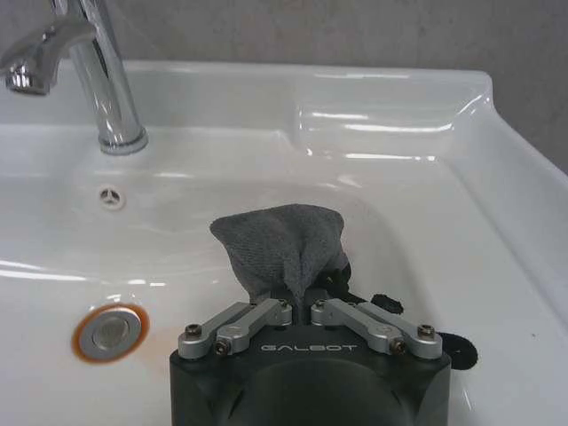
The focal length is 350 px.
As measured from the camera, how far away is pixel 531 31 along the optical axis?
1.183ft

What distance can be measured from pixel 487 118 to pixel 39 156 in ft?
1.532

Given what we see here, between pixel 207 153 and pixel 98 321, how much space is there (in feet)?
0.666

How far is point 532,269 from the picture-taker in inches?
10.41

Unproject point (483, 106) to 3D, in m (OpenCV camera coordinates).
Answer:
(0.219, -0.117, 0.369)

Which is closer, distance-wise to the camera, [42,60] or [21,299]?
[42,60]

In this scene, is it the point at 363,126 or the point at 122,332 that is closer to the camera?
the point at 122,332

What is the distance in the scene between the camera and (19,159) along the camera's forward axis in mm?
350

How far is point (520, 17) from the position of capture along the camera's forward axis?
1.153 feet

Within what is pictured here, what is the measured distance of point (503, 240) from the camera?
0.290m

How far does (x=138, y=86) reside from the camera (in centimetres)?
36.3

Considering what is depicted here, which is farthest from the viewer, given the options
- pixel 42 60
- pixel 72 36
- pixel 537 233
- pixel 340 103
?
pixel 340 103

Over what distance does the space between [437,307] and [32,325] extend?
0.371 metres

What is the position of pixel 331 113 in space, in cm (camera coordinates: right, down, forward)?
(5.8, -11.3, 38.3)

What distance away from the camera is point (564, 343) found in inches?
8.64

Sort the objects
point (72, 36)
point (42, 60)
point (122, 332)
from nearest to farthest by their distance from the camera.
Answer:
point (42, 60) < point (72, 36) < point (122, 332)

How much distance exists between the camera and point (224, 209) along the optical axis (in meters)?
0.347

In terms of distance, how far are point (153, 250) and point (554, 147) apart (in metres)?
0.521

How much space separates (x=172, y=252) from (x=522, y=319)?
0.306m

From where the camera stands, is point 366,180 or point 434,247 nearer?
point 434,247

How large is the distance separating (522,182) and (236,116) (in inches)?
11.28

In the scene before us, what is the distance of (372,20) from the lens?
0.352 meters

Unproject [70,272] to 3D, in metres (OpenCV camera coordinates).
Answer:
(-0.218, 0.059, 0.360)
